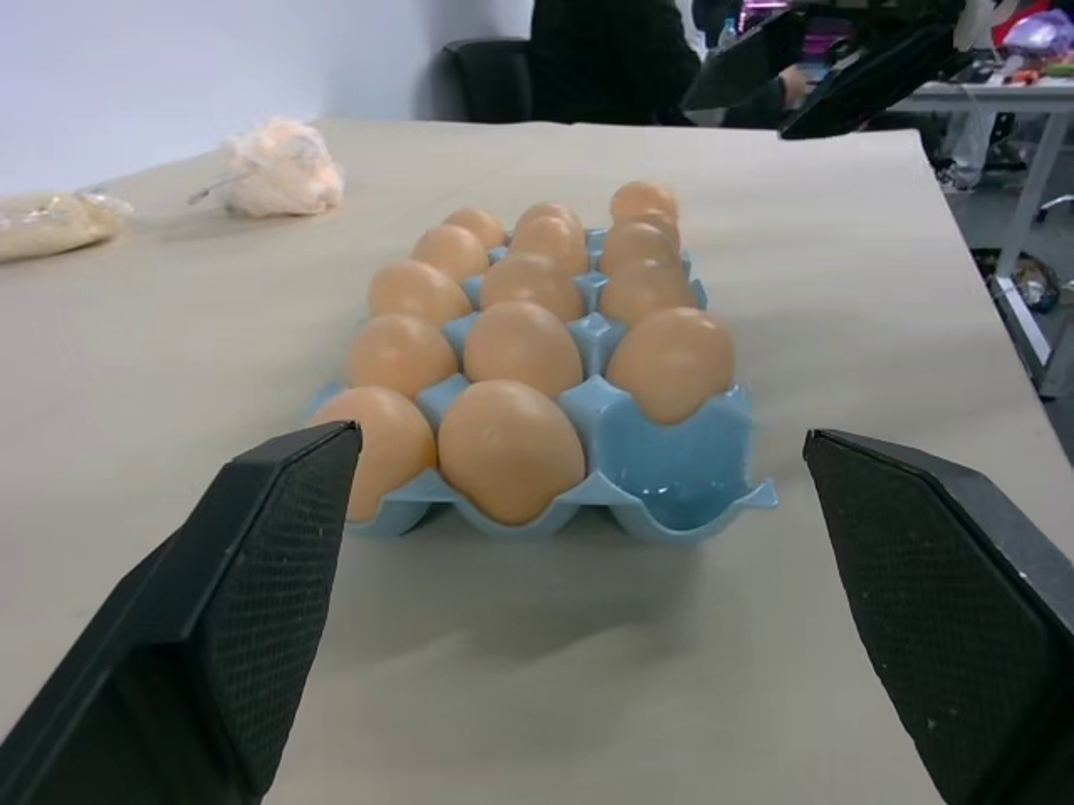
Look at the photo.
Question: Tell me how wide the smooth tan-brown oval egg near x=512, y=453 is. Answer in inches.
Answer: About 1.3 in.

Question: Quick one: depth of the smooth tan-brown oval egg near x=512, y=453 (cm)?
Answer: It's roughly 15.1 cm from the lens.

